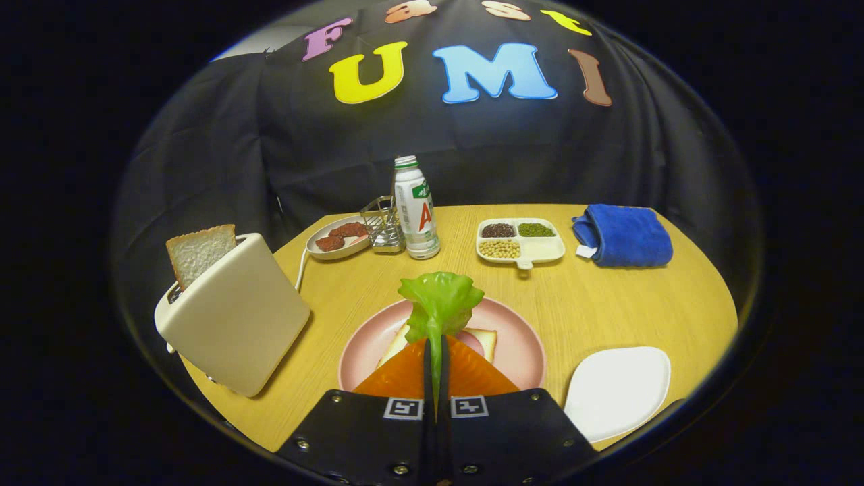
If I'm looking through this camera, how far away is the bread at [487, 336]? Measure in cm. 19.3 centimeters.
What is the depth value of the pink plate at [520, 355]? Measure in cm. 18.7 centimeters.
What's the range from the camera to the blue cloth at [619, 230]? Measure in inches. 11.0 inches.
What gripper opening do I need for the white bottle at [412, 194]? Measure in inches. 2.2 inches.
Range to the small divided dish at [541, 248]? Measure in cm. 35.1 centimeters.
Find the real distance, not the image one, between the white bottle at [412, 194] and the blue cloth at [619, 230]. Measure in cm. 35.1 centimeters.
